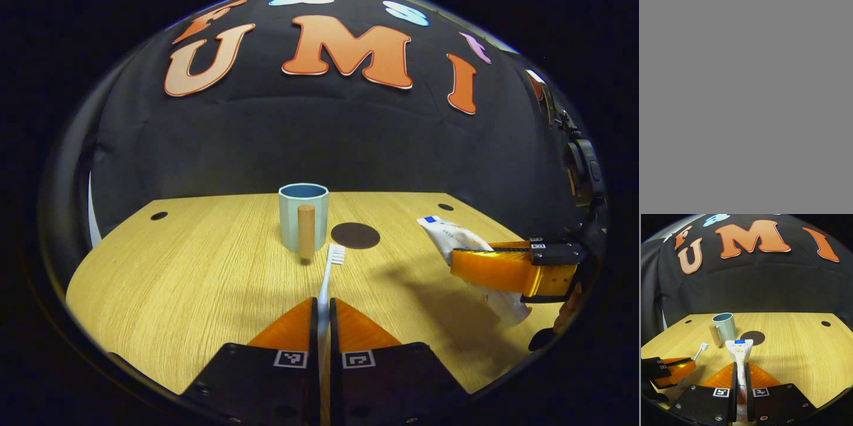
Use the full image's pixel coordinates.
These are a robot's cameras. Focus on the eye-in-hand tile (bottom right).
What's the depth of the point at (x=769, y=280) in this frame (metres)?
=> 0.419 m.
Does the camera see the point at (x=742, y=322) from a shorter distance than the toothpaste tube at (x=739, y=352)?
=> No.
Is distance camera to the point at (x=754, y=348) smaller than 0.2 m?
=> No.
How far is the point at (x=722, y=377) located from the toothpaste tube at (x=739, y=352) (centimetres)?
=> 5.8 cm.
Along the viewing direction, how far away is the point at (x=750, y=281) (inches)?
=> 17.7 in.
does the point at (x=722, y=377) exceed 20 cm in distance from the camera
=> No.
